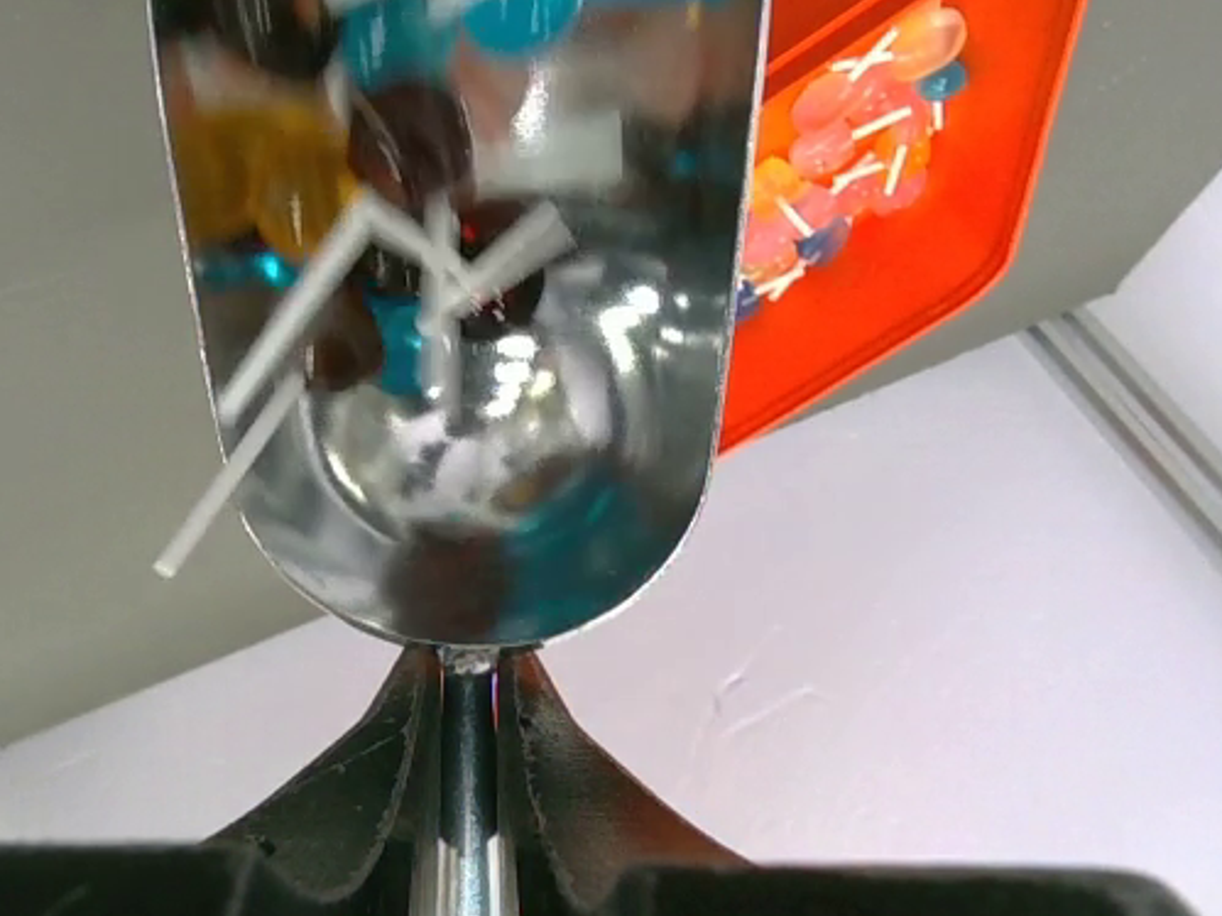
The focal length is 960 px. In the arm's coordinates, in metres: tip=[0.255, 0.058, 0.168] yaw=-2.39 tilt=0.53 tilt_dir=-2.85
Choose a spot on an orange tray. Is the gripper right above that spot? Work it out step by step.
Orange tray: pixel (941, 253)
Where the gripper would land: (152, 61)
Error right in the image ≈ 0.263 m
Error up in the image ≈ -0.142 m
Image right, in the arm's axes = (cos(yaw), sin(yaw)) = (cos(-2.39), sin(-2.39)) = (-0.731, -0.683)
Image up, in the arm's axes = (-sin(yaw), cos(yaw)) = (0.683, -0.731)
Move = error right × image right + error up × image up = 0.263 × (-0.731, -0.683) + (-0.142) × (0.683, -0.731) = (-0.289, -0.076) m
Target = tip + move = (0.255, 0.058) + (-0.289, -0.076) = (-0.034, -0.018) m
Length of the move = √((-0.289)² + (-0.076)²) = 0.299 m
Lined up (within 0.02 m)? 0.299 ≥ 0.02, so no
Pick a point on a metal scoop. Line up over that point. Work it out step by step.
Metal scoop: pixel (451, 522)
Where the gripper would land: (152, 61)
Error right in the image ≈ 0.001 m
Error up in the image ≈ 0.038 m, ignoring height (the point only appears below the landing spot because of the viewpoint)
Image right, in the arm's axes = (cos(yaw), sin(yaw)) = (cos(-2.39), sin(-2.39)) = (-0.731, -0.683)
Image up, in the arm's axes = (-sin(yaw), cos(yaw)) = (0.683, -0.731)
Move = error right × image right + error up × image up = 0.001 × (-0.731, -0.683) + 0.038 × (0.683, -0.731) = (0.025, -0.028) m
Target = tip + move = (0.255, 0.058) + (0.025, -0.028) = (0.280, 0.030) m
Length of the move = √(0.025² + (-0.028)²) = 0.038 m
Lined up already (within 0.02 m)? 0.038 ≥ 0.02, so no
